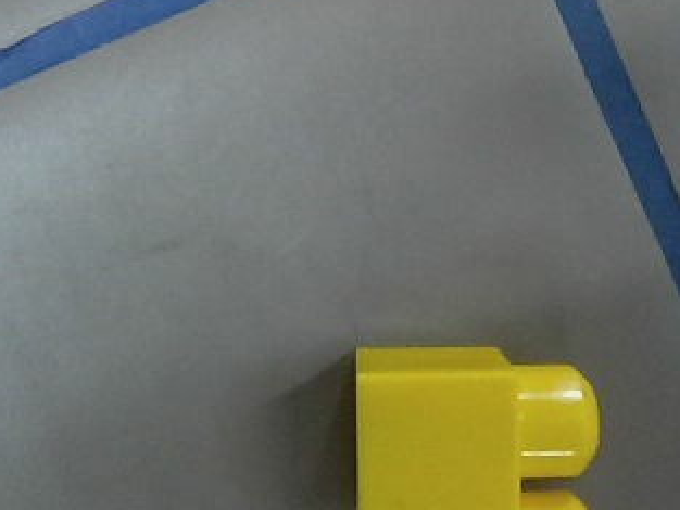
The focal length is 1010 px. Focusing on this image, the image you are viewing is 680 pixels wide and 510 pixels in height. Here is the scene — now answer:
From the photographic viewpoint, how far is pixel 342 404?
0.265 metres

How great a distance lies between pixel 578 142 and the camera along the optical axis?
257mm

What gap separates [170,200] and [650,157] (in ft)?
0.408

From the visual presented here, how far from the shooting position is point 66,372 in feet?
0.869

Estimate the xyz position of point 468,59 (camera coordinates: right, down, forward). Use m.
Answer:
(0.033, -0.050, 0.255)

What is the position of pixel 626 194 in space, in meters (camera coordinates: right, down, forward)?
(0.074, -0.016, 0.258)

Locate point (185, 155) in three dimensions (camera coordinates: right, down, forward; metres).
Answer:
(-0.039, -0.026, 0.259)

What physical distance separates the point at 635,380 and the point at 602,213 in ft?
0.146

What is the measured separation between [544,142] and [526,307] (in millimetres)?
43

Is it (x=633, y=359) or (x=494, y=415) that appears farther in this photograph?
(x=633, y=359)

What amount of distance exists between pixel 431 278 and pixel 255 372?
52 mm

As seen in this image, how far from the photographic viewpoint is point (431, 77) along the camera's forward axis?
0.839 ft

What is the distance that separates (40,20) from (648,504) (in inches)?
7.92

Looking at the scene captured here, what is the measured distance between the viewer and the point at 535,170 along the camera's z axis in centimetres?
25.8

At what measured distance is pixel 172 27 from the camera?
255mm

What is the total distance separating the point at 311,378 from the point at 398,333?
25mm

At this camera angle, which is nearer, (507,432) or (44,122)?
(507,432)

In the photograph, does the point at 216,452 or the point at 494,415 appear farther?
the point at 216,452

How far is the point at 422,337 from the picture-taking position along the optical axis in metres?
0.263

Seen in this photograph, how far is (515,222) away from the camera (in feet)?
0.851

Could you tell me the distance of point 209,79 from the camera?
25.7 cm
